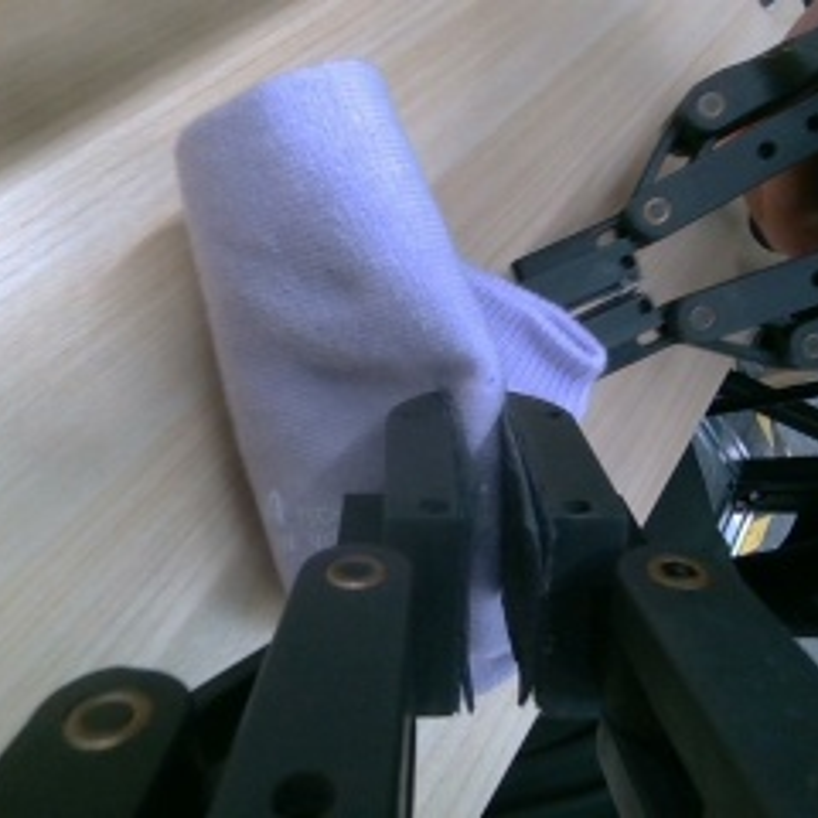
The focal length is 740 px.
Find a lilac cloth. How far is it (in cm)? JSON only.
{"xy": [359, 318], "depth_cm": 8.9}
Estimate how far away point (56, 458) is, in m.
0.119
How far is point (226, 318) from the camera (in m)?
0.101
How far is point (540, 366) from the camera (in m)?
0.116
